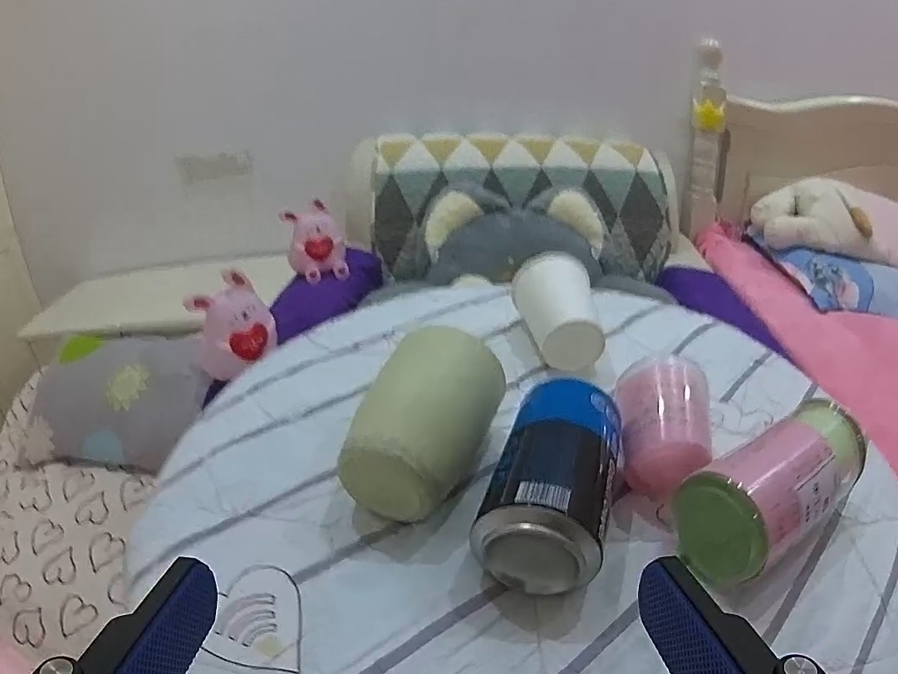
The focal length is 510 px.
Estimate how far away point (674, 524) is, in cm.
25.0
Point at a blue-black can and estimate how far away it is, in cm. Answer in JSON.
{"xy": [543, 518], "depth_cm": 21.0}
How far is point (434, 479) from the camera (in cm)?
25.7
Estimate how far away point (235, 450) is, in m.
0.33
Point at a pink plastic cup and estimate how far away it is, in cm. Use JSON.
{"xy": [659, 394], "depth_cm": 27.8}
